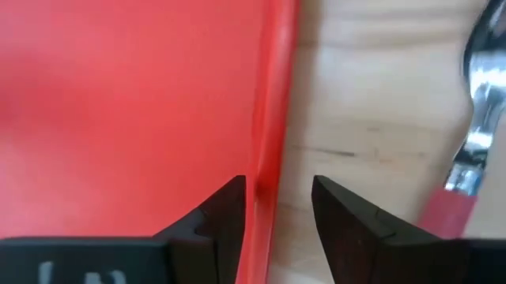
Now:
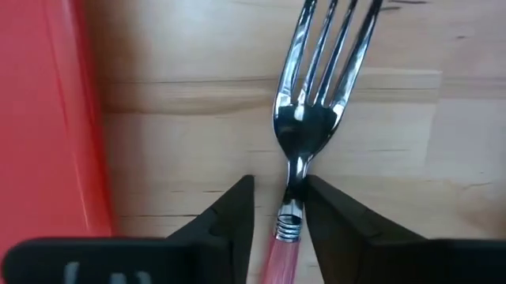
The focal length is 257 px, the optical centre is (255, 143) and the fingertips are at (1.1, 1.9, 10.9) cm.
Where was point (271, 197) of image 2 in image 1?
[442, 144]
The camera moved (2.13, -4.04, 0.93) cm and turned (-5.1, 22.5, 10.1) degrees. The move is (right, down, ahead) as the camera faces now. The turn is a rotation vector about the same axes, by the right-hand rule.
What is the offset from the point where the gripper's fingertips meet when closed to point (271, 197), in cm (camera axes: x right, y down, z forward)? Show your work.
Same point in image 1: (442, 144)
Lens distortion: small
With the camera's turn undone = (442, 144) rotated by (5.1, -22.5, -10.1) degrees = (314, 103)
Shift in y = 103 - 197 = -94 px
Pixels from centre = 103 - 143 = -40 px
Depth = (focal length · move down - pixels from centre · move ahead) / shift = (257 · (-4.04) - (-40) · 0.93) / (-94) = (-1038.28 - (-37.2)) / (-94) = -1001.08 / (-94) = 10.6 cm
Right of the camera = (x - centre x) · depth / focal length = (271 - 255) · 10.6 / 257 = 0.7 cm
Down from the camera = (y - centre y) · depth / focal length = (197 - 143) · 10.6 / 257 = 2.2 cm
Offset = (right, down, depth) - fingertips = (0.7, 2.2, 10.6) - (1.1, 1.9, 10.9) = (-0.4, 0.3, -0.3) cm
Is that point where the fingertips would close? yes
